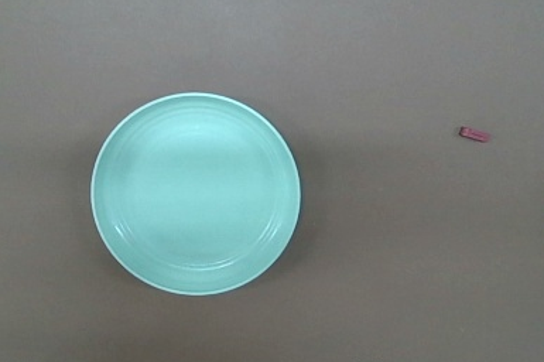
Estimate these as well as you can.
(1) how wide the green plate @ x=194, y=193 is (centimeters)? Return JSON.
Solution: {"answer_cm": 19.5}
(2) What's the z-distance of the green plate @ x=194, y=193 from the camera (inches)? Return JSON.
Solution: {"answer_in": 21.0}
